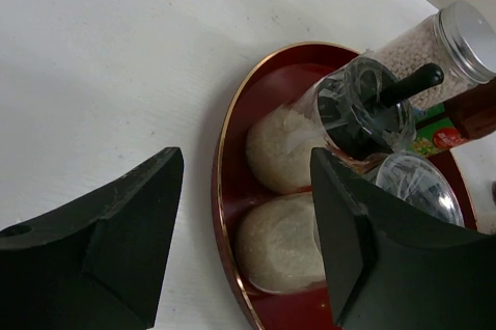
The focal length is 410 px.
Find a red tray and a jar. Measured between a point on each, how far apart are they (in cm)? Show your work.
Red tray: pixel (294, 323), depth: about 27.8 cm
Jar: pixel (456, 38), depth: about 25.4 cm
Gap across the image: about 21.7 cm
Depth gap = 27.8 - 25.4 = 2.4 cm
Straight-line distance = sqrt(gap across the image^2 + depth gap^2) = sqrt(21.7^2 + 2.4^2) = 21.8 cm
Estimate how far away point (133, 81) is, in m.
0.283
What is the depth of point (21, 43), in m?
0.250
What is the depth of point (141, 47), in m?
0.297
